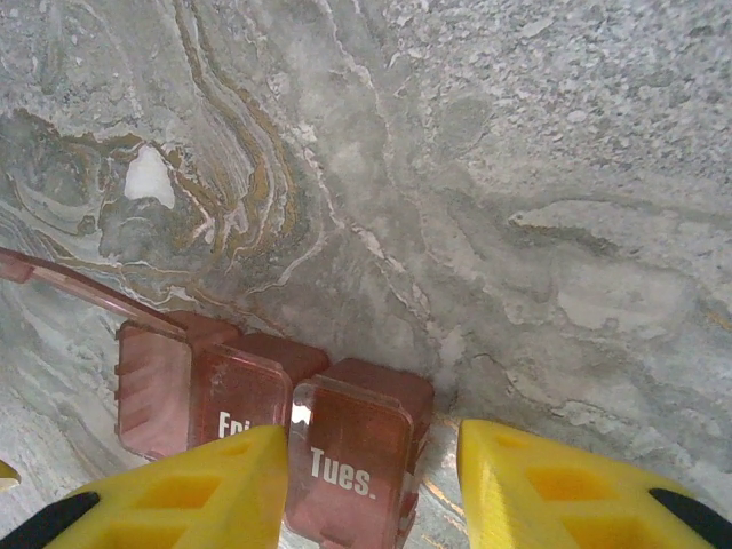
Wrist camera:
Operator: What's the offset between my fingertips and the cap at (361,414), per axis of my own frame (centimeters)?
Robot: left by 0.2, up by 0.6 and forward by 0.2
